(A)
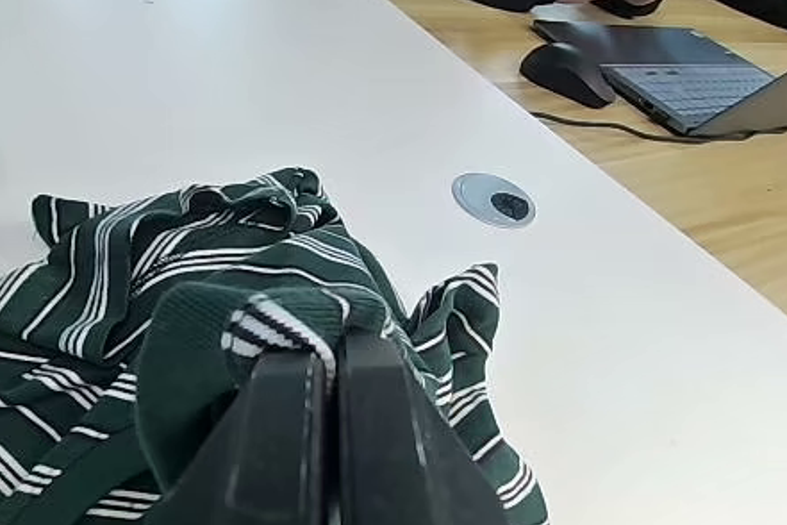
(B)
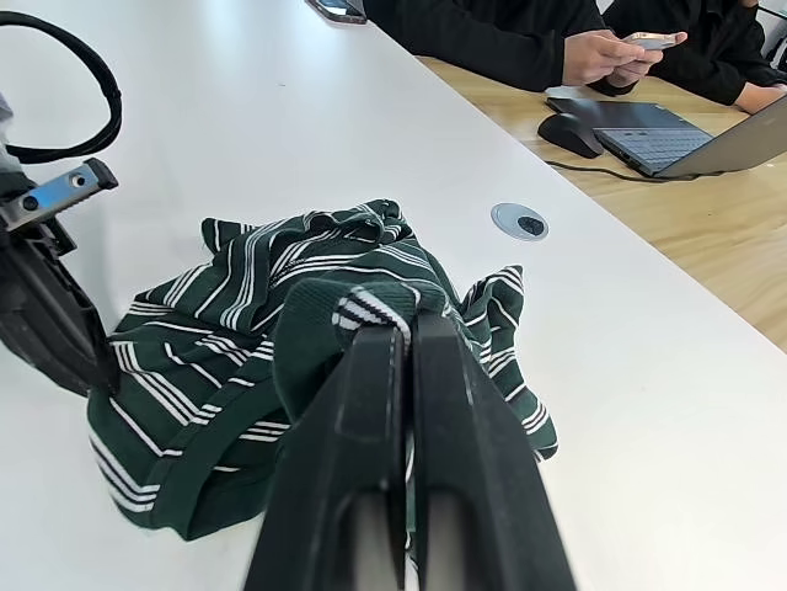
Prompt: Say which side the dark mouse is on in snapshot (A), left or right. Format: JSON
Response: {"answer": "right"}

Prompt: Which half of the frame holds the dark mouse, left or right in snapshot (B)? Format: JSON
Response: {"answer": "right"}

